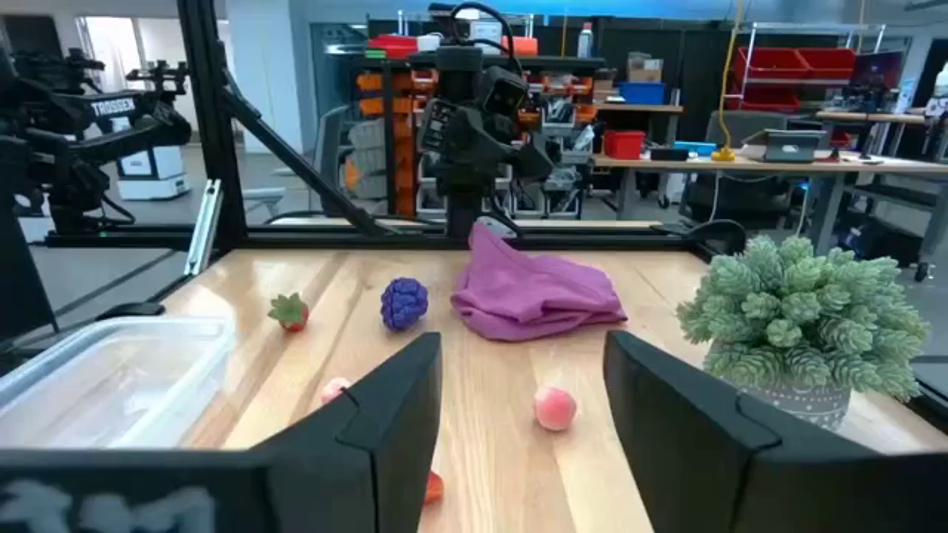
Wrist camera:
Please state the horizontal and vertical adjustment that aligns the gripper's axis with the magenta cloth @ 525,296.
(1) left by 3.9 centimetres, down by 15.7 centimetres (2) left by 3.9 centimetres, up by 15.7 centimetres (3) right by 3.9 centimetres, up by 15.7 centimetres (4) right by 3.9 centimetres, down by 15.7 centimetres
4
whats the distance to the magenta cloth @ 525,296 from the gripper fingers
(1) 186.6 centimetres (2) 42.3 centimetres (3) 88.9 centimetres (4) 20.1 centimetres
2
